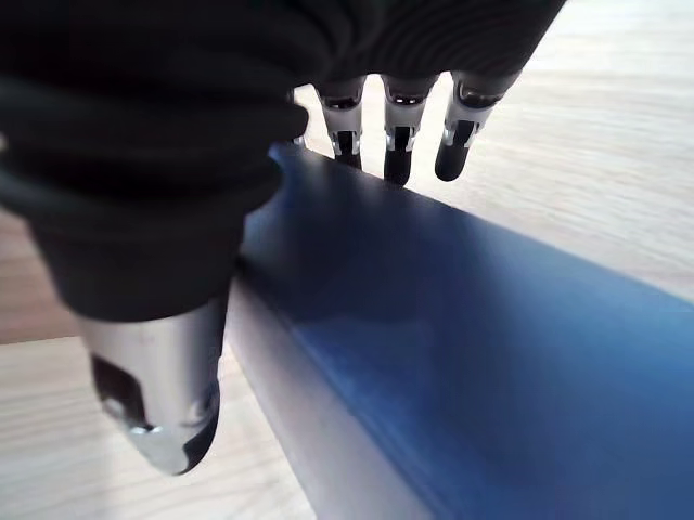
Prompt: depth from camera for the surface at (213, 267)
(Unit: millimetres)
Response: about 69 millimetres

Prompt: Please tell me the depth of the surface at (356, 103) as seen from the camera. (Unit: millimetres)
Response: about 165 millimetres

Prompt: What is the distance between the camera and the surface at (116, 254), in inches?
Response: about 2.5 inches

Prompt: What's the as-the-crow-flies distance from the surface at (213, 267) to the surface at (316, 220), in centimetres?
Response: about 5.3 centimetres

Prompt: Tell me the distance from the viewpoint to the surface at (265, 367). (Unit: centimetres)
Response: about 9.2 centimetres

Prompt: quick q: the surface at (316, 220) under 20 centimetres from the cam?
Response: yes

